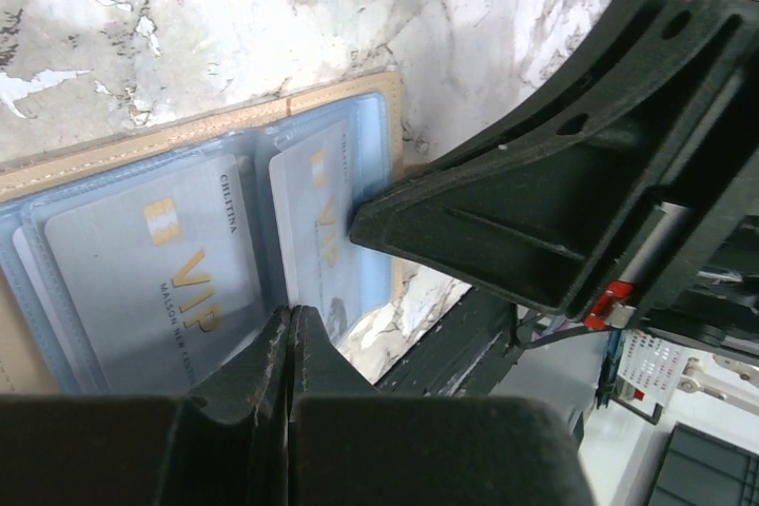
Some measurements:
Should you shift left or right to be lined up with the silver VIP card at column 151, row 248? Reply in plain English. From the hand's current position, the silver VIP card at column 151, row 248 is to the left.
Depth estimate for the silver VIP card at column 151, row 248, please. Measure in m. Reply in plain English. Seen from the camera, the silver VIP card at column 151, row 248 lies at a depth of 0.121 m.
